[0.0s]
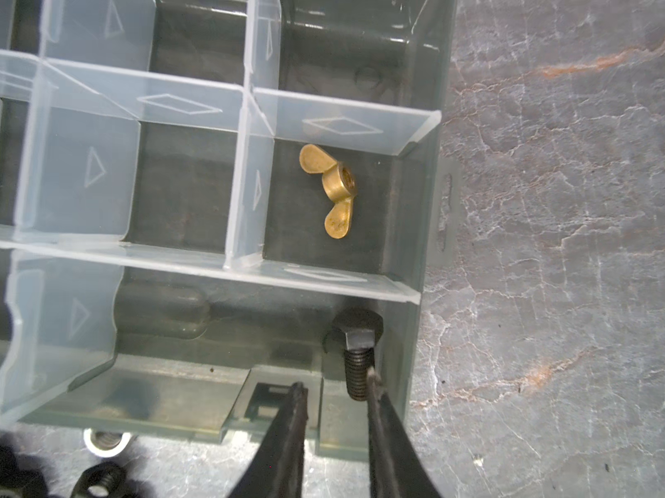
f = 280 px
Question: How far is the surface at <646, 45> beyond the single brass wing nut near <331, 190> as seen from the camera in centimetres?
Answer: 2.5

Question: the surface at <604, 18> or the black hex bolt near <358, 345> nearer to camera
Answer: black hex bolt near <358, 345>

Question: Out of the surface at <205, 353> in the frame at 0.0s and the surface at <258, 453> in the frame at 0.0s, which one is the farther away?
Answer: surface at <205, 353> in the frame at 0.0s

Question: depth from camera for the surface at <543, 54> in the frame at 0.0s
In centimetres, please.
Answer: 16.5

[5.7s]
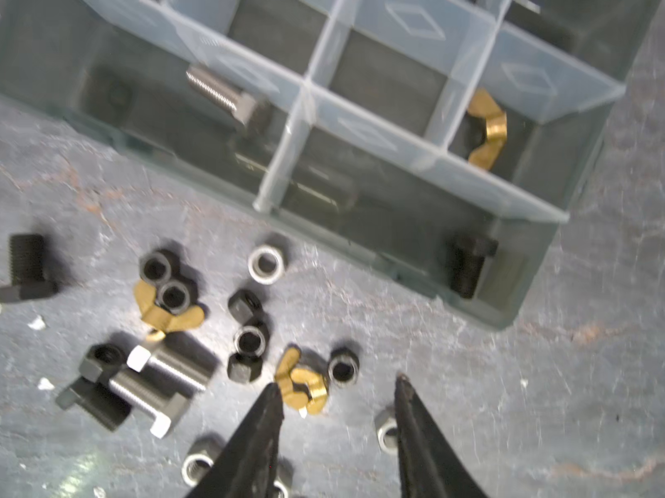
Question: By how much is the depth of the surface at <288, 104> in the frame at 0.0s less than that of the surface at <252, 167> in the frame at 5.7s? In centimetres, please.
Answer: 7.8

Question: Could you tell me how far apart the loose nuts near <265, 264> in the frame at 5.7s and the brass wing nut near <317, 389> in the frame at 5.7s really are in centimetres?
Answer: 8.7

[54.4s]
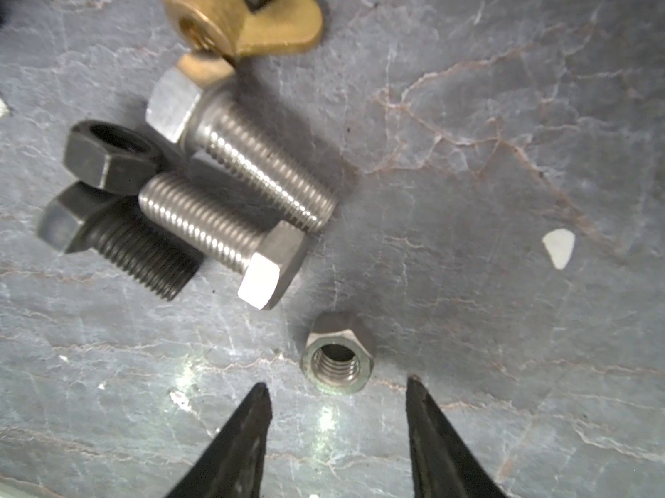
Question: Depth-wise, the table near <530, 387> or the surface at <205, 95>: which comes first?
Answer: surface at <205, 95>

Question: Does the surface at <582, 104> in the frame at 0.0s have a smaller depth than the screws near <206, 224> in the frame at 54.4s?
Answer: No

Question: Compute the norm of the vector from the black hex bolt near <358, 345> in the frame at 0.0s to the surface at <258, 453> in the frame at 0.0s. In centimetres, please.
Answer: 7.7

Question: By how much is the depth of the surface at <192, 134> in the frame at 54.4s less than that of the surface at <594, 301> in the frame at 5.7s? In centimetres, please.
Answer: 14.0

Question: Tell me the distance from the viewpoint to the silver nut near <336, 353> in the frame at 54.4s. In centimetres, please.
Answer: 10.7

